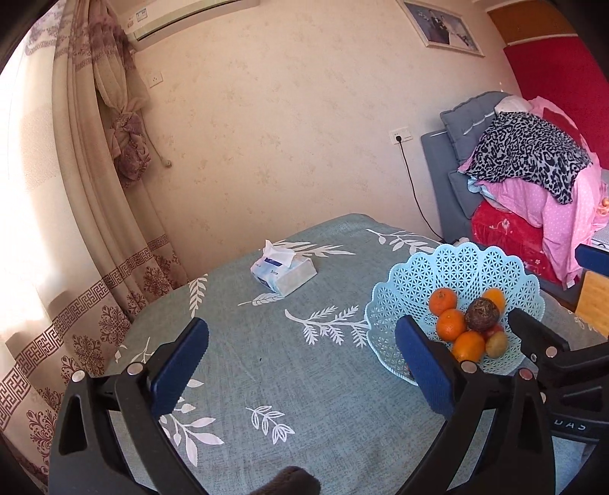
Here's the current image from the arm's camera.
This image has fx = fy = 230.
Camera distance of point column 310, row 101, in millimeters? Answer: Roughly 1126 mm from the viewpoint.
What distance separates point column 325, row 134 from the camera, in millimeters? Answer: It's roughly 1201 mm from the lens.
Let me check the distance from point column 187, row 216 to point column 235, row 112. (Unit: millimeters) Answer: approx 616 mm
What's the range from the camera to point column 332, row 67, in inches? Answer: It's 42.6 in away.
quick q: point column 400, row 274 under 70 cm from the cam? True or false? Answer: True
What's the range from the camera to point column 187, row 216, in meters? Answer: Depth: 1.146 m.
